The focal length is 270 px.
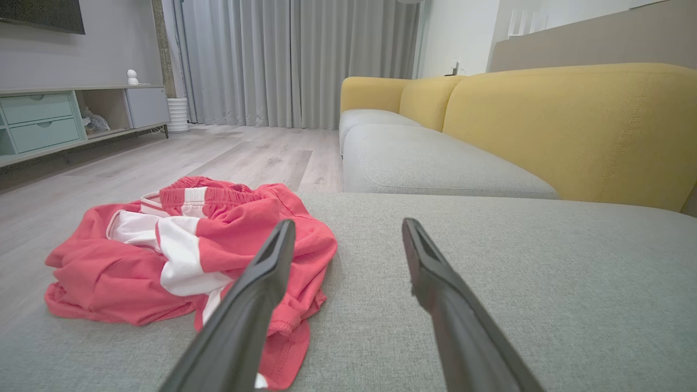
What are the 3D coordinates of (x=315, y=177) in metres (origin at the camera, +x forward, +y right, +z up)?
(1.740, -0.221, 0.198)

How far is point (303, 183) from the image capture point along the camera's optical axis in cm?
163.0

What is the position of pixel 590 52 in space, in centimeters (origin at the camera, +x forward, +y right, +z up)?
(96.8, 92.9, 59.9)

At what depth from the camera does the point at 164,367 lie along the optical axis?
184 millimetres

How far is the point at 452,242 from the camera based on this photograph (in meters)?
0.330

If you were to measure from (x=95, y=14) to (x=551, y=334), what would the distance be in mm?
3380

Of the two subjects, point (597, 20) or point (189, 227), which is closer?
point (189, 227)

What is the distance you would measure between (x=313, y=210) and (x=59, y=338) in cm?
29.4

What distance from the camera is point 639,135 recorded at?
1.951 ft

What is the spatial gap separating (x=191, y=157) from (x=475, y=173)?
209.8 centimetres

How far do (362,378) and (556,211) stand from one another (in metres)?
0.442

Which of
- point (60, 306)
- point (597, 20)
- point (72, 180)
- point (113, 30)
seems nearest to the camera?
point (60, 306)

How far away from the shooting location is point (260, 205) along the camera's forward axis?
0.775 ft

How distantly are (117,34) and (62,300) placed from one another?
10.603ft

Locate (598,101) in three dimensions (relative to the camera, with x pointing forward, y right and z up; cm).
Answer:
(66.6, 65.4, 28.0)

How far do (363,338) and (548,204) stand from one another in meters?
0.452

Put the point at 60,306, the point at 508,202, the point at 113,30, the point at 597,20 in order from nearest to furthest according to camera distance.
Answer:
1. the point at 60,306
2. the point at 508,202
3. the point at 597,20
4. the point at 113,30

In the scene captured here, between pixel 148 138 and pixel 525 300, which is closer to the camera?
pixel 525 300

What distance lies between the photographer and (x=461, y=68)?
2089 millimetres

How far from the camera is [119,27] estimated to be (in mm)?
2298

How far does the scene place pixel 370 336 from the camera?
211 mm

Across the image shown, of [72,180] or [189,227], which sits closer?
[189,227]

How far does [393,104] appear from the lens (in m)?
2.778
